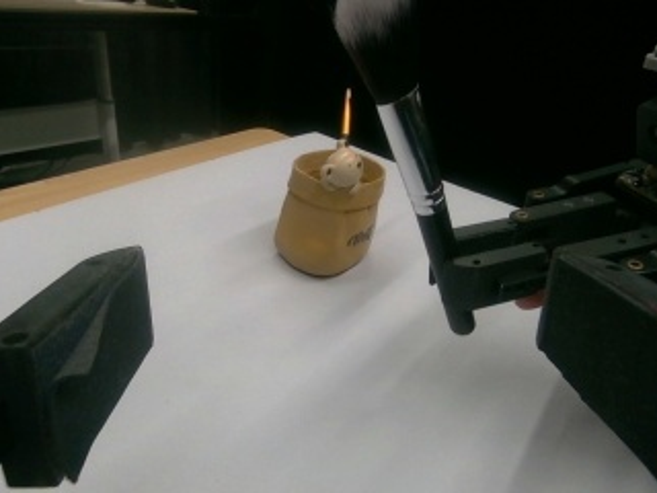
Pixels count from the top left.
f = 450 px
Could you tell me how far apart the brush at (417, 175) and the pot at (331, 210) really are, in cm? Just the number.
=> 17
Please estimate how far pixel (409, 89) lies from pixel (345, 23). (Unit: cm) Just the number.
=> 3
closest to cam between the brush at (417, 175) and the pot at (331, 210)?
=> brush
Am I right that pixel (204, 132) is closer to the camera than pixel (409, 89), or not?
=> no
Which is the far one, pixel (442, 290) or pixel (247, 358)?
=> pixel (247, 358)
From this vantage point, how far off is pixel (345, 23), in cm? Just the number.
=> 13
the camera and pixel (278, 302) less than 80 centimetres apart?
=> yes
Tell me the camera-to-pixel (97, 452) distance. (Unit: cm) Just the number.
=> 20
